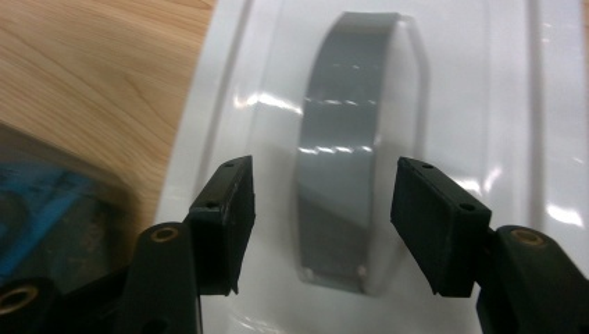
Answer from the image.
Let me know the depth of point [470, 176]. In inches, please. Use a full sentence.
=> The range from the camera to point [470, 176] is 5.1 inches.
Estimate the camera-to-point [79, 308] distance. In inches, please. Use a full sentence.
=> The estimated depth of point [79, 308] from the camera is 2.3 inches.
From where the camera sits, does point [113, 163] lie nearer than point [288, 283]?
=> No
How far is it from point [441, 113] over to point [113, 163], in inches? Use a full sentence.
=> The vector from point [441, 113] to point [113, 163] has a length of 6.5 inches.
